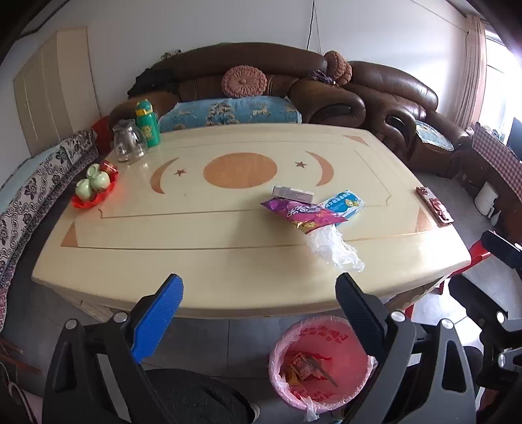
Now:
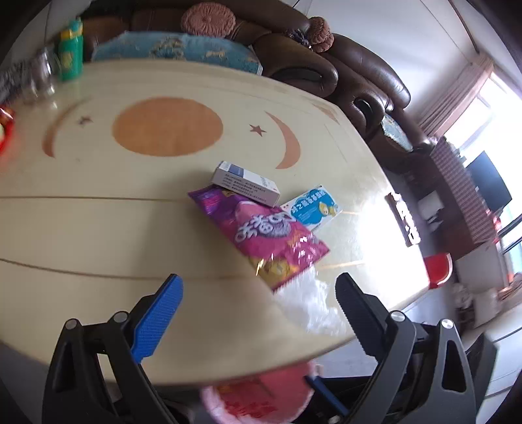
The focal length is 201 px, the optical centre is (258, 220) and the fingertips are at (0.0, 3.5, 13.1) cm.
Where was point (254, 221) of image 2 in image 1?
[296, 208]
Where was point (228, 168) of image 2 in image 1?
[281, 186]
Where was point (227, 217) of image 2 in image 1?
[282, 208]
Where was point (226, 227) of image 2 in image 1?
[282, 212]
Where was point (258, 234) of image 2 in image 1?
[298, 212]
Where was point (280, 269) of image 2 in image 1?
[310, 225]
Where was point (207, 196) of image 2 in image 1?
[271, 202]
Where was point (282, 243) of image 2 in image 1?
[312, 215]
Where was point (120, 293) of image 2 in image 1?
[223, 256]
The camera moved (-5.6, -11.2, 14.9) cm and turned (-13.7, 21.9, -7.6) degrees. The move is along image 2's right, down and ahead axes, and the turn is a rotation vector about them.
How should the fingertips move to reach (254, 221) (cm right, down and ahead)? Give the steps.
Same point in image 1: (296, 208)
Lens distortion: small
Without the rotation = (296, 208) rotated by (13.7, -21.9, 7.6) degrees = (223, 158)
Parallax in y = 158 - 221 = -63 px
Pixels from centre = 158 - 220 = -62 px
Depth = (focal length × move down - pixels from centre × move ahead) / parallax = (201 × (-11.2) - (-62) × 14.9) / (-63) = (-2251.2 - (-923.8)) / (-63) = -1327.4 / (-63) = 21.1 cm
Right of the camera = (x - centre x) × depth / focal length = (254 - 258) × 21.1 / 201 = -0.4 cm
Down from the camera = (y - centre y) × depth / focal length = (221 - 220) × 21.1 / 201 = 0.1 cm
Offset = (right, down, depth) - fingertips = (-0.4, 0.1, 21.1) - (0.0, 3.5, 13.1) = (-0.4, -3.4, 8.0) cm
Between the fingers? no
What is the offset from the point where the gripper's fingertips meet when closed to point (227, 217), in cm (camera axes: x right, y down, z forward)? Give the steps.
Same point in image 1: (282, 208)
Lens distortion: small
Without the rotation = (282, 208) rotated by (13.7, -21.9, 7.6) degrees = (208, 155)
Parallax in y = 155 - 217 = -62 px
Pixels from centre = 155 - 220 = -65 px
Depth = (focal length × move down - pixels from centre × move ahead) / parallax = (201 × (-11.2) - (-65) × 14.9) / (-62) = (-2251.2 - (-968.5)) / (-62) = -1282.7 / (-62) = 20.7 cm
Right of the camera = (x - centre x) × depth / focal length = (227 - 258) × 20.7 / 201 = -3.2 cm
Down from the camera = (y - centre y) × depth / focal length = (217 - 220) × 20.7 / 201 = -0.3 cm
Offset = (right, down, depth) - fingertips = (-3.2, -0.3, 20.7) - (0.0, 3.5, 13.1) = (-3.2, -3.8, 7.6) cm
Between the fingers? no
